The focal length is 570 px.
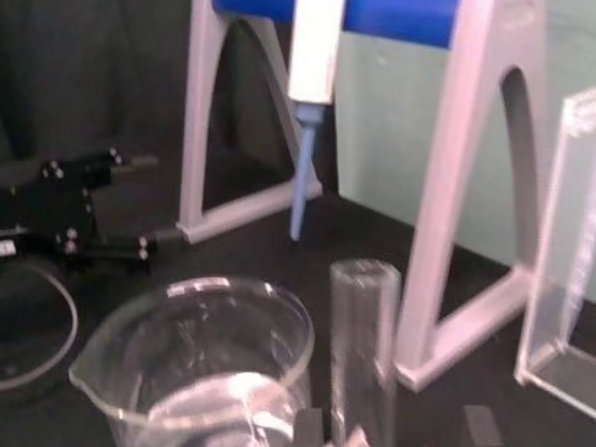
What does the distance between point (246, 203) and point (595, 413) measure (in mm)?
398

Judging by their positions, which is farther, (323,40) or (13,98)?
(13,98)

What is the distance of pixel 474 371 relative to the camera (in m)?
0.376

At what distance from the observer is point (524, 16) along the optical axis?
30.2cm

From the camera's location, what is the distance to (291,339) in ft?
0.863

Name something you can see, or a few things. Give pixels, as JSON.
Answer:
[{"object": "test tube", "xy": [363, 341]}]

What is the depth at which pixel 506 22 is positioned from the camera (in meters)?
0.293

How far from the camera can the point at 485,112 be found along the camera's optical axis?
0.309 m

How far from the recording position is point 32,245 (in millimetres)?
370

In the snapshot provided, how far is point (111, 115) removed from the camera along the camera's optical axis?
0.833m

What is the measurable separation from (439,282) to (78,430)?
9.65 inches

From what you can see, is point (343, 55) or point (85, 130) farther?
point (343, 55)

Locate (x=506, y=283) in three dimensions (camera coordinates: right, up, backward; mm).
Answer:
(168, -49, -442)

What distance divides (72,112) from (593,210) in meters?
0.701

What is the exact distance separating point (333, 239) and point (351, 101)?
17.61 inches

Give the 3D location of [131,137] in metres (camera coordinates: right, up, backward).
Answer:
(-0.232, 0.121, -0.829)

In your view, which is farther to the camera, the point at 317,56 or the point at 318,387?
the point at 318,387

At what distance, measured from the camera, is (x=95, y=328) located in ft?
1.490
